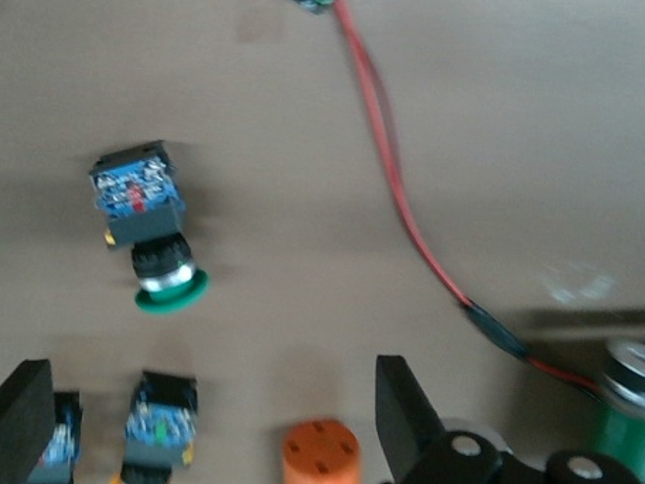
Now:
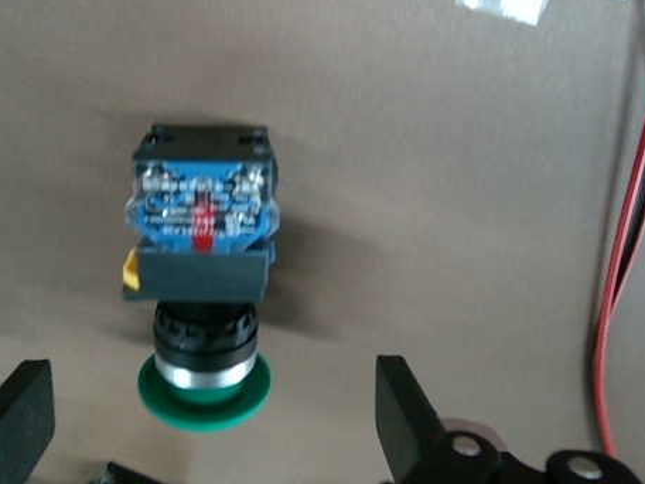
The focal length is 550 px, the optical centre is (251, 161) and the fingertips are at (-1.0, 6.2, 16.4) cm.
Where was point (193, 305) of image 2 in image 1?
[146, 243]
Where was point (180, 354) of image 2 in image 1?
[147, 272]
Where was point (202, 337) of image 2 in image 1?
[156, 259]
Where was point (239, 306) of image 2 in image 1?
[170, 236]
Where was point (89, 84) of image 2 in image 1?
[60, 145]
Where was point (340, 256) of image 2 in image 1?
[231, 200]
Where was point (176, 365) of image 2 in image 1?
[146, 278]
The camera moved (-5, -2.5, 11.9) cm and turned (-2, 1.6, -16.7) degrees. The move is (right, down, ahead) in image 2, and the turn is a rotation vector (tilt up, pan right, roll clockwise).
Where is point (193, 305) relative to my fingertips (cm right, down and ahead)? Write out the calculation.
Match in image 1: (146, 243)
Lens distortion: small
With the camera's turn undone = (146, 243) rotated by (2, -1.6, 16.7) degrees = (114, 188)
Parallax in y = 188 - 305 = -117 px
Pixels from centre = 188 - 161 = 27 px
Depth = (focal length · move down - pixels from centre · move ahead) / parallax = (550 · (-2.5) - 27 · 11.9) / (-117) = (-1375 - 321.3) / (-117) = -1696.3 / (-117) = 14.5 cm
Right of the camera = (x - centre x) · depth / focal length = (193 - 251) · 14.5 / 550 = -1.5 cm
Down from the camera = (y - centre y) · depth / focal length = (305 - 161) · 14.5 / 550 = 3.8 cm
Offset = (right, down, depth) - fingertips = (-1.5, 3.8, 14.5) - (-1.0, 6.2, 16.4) = (-0.5, -2.4, -1.9) cm
Between the fingers? no
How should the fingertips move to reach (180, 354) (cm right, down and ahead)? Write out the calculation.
Match in image 1: (147, 272)
Lens distortion: small
With the camera's turn undone = (147, 272) rotated by (2, -1.6, 16.7) degrees = (107, 216)
Parallax in y = 216 - 354 = -138 px
Pixels from centre = 216 - 161 = 55 px
Depth = (focal length · move down - pixels from centre · move ahead) / parallax = (550 · (-2.5) - 55 · 11.9) / (-138) = (-1375 - 654.5) / (-138) = -2029.5 / (-138) = 14.7 cm
Right of the camera = (x - centre x) · depth / focal length = (180 - 251) · 14.7 / 550 = -1.9 cm
Down from the camera = (y - centre y) · depth / focal length = (354 - 161) · 14.7 / 550 = 5.2 cm
Offset = (right, down, depth) - fingertips = (-1.9, 5.2, 14.7) - (-1.0, 6.2, 16.4) = (-0.9, -1.0, -1.7) cm
Between the fingers? maybe
